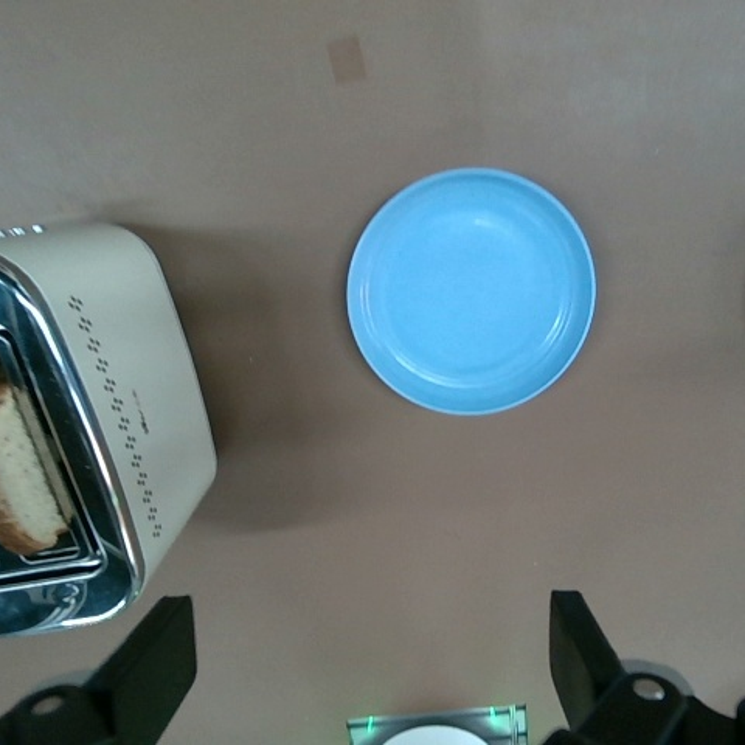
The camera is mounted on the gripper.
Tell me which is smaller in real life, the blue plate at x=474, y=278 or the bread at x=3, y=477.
the bread

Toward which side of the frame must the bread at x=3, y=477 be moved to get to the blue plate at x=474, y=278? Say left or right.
right

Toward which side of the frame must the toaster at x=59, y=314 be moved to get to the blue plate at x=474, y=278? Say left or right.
right

